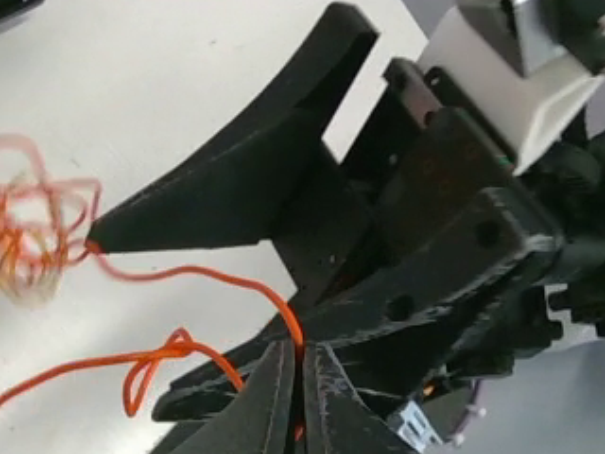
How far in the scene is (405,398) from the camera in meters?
0.228

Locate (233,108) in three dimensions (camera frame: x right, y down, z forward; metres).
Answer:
(-0.053, -0.088, 0.565)

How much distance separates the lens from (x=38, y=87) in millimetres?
477

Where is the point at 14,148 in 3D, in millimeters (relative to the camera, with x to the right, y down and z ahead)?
(-179, -48, 457)

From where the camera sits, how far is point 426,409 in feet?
1.933

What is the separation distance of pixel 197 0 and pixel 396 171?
0.380m

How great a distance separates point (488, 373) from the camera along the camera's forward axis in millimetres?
480

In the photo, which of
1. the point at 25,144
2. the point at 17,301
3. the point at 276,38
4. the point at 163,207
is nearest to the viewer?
the point at 163,207

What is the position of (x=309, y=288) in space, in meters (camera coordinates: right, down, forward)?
(0.002, 0.023, 0.268)

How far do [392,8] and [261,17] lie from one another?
16.1 centimetres

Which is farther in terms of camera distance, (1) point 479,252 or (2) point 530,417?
(2) point 530,417

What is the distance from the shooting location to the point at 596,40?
193 mm

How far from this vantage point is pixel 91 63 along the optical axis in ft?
1.654

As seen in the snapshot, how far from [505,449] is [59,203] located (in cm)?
42.5

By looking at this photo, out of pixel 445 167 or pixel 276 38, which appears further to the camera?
pixel 276 38

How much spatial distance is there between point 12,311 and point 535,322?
31.5 centimetres

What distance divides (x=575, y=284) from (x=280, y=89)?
148 millimetres

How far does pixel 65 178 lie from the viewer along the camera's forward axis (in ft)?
1.543

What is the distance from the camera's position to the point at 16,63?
47.3cm

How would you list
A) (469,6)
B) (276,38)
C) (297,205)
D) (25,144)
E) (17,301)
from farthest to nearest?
(276,38) > (25,144) > (17,301) > (297,205) > (469,6)

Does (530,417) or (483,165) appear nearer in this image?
(483,165)

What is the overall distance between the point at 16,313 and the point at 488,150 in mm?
320

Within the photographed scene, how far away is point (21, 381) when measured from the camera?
421 millimetres
